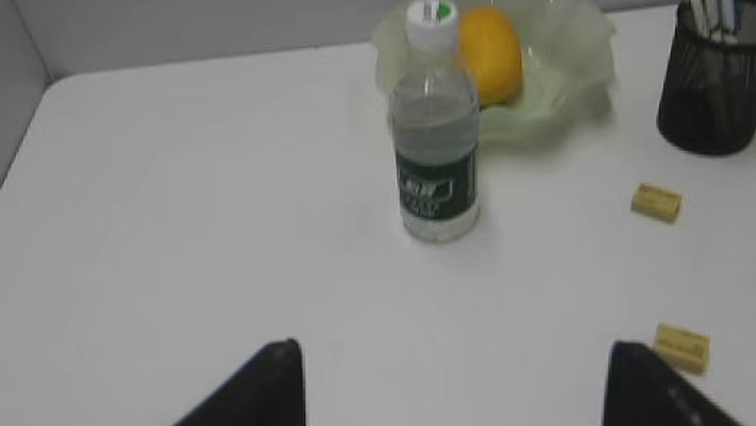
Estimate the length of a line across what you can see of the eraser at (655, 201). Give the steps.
Real size ≈ 3.2 cm
Edge pixels: (635, 195), (677, 209)
Size in pixels = sqrt((677 - 635)^2 + (209 - 195)^2) = 44 px
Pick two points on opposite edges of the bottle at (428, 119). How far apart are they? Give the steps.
Real size ≈ 5.8 cm
Edge pixels: (391, 119), (478, 119)
Size in pixels = 478 - 391 = 87 px
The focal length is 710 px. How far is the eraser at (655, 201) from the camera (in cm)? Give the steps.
Distance = focal length * real size / size in pixels = 710 * 3.2 / 44 = 51.6 cm
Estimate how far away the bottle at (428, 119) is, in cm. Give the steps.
Distance = focal length * real size / size in pixels = 710 * 5.8 / 87 = 47.3 cm
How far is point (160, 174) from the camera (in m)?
0.595
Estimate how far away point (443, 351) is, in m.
0.456
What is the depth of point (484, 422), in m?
0.420
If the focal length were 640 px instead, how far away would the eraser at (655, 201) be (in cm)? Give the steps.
Distance = focal length * real size / size in pixels = 640 * 3.2 / 44 = 46.5 cm
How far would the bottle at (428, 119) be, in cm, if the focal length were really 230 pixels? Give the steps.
Distance = focal length * real size / size in pixels = 230 * 5.8 / 87 = 15.3 cm
